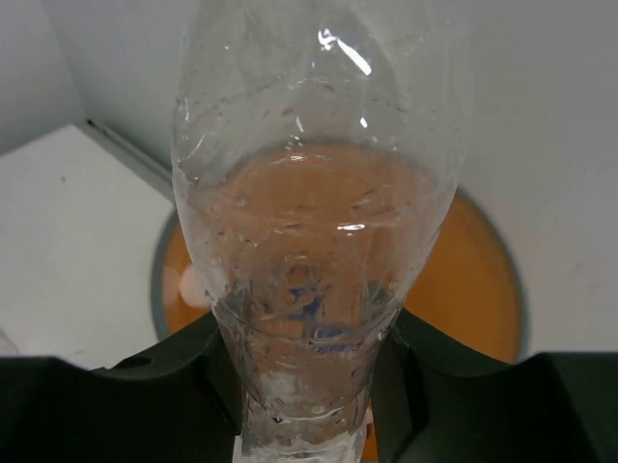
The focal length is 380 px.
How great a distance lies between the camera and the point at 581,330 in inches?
13.51

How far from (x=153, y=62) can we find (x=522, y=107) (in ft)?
1.501

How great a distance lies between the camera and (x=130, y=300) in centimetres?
46.8

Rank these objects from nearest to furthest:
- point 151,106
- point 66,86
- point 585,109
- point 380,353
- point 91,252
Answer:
1. point 380,353
2. point 585,109
3. point 91,252
4. point 151,106
5. point 66,86

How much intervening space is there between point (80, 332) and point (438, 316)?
39.7cm

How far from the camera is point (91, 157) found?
0.599m

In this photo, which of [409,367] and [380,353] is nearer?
[409,367]

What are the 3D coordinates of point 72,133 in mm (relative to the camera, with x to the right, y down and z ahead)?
(-405, -171, 626)

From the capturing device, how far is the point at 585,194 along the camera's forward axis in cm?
27.3

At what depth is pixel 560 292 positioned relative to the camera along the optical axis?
13.16 inches

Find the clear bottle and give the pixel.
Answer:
(319, 240)

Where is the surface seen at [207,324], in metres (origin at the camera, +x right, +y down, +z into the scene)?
(-0.029, 0.023, 0.100)

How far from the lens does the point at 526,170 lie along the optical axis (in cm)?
28.9

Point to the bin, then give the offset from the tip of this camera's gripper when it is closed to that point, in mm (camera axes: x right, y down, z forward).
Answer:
(483, 265), offset (128, 1, 134)

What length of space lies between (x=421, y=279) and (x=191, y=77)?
35.6cm

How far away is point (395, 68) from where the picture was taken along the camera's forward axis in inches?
11.81

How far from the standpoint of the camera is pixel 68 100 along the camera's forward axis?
709 millimetres

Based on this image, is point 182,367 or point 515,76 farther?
point 515,76

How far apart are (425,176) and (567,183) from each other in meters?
0.108
